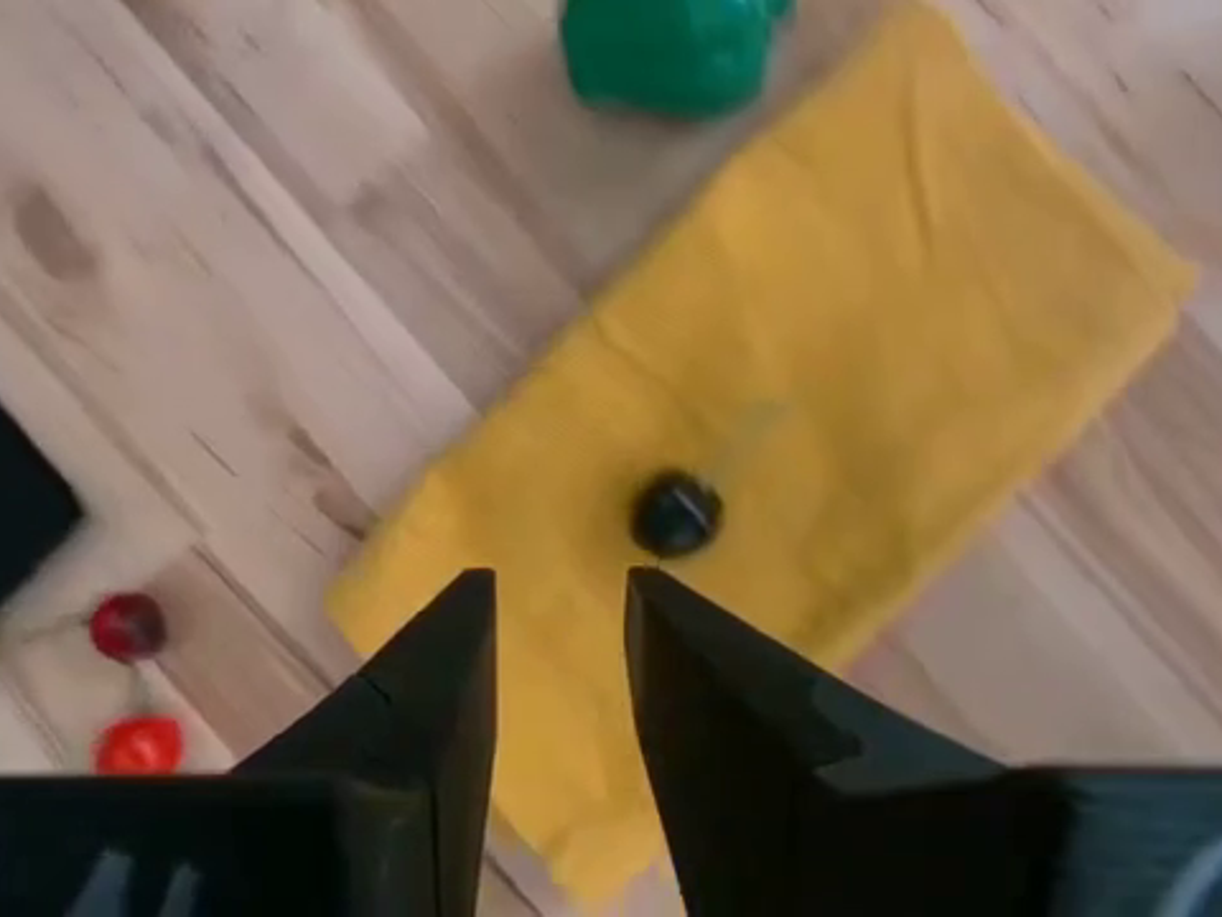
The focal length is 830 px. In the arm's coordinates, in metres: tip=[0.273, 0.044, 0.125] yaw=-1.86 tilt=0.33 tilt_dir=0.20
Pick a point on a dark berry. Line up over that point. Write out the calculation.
Dark berry: pixel (675, 518)
Spot straight below the gripper: (601, 497)
Error right in the picture ≈ 0.020 m
Error up in the picture ≈ -0.003 m
Picture right, in the arm's axes = (cos(yaw), sin(yaw)) = (cos(-1.86), sin(-1.86)) = (-0.285, -0.958)
Picture up, in the arm's axes = (-sin(yaw), cos(yaw)) = (0.958, -0.285)
Move = error right * picture right + error up * picture up = 0.020 * (-0.285, -0.958) + (-0.003) * (0.958, -0.285) = (-0.009, -0.018) m
Goal = tip + move = (0.273, 0.044) + (-0.009, -0.018) = (0.264, 0.026) m
Length of the move = sqrt((-0.009)^2 + (-0.018)^2) = 0.02012 m
Lined up already (within 0.02 m)? 0.02012 >= 0.02, so no
